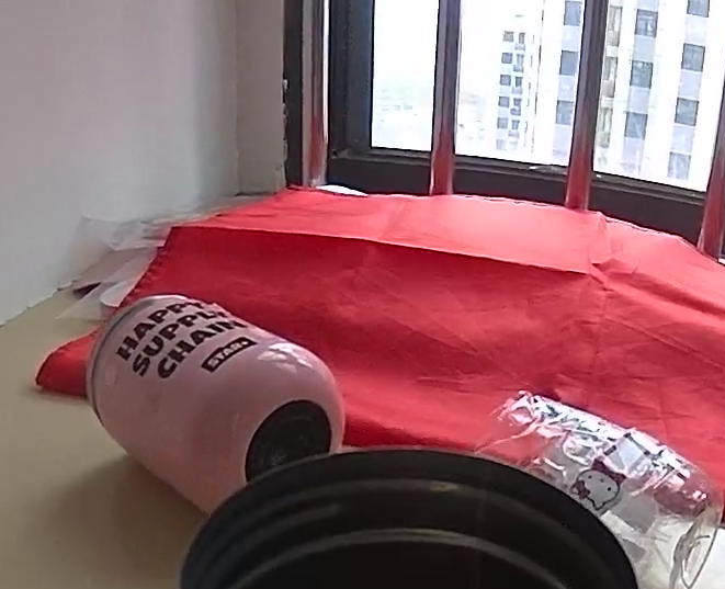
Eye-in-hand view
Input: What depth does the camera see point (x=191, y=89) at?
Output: 32.7 inches
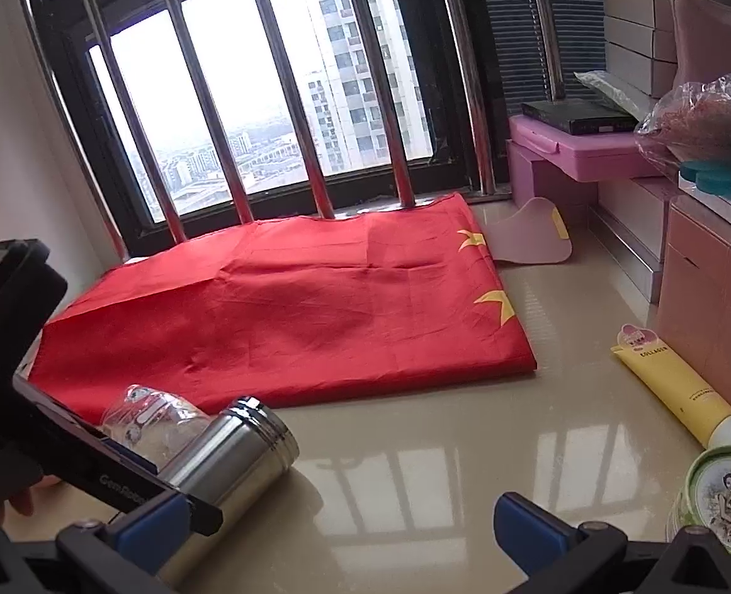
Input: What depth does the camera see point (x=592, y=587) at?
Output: 2.5 inches
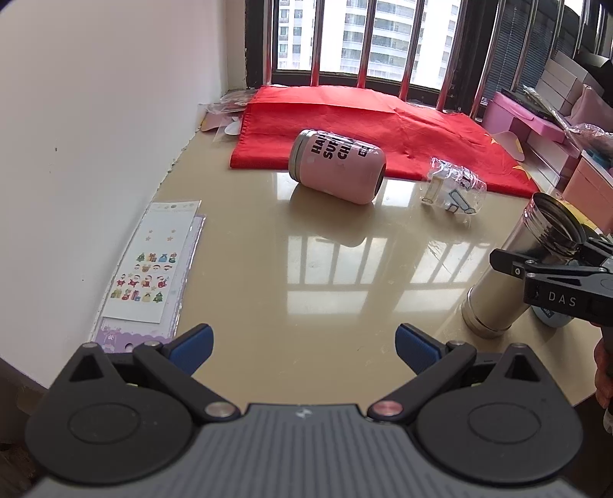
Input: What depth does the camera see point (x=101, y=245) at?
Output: 10.1 inches
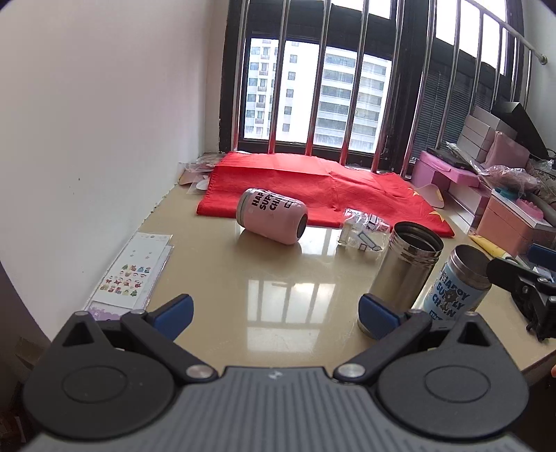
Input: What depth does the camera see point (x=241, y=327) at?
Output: 12.4 inches
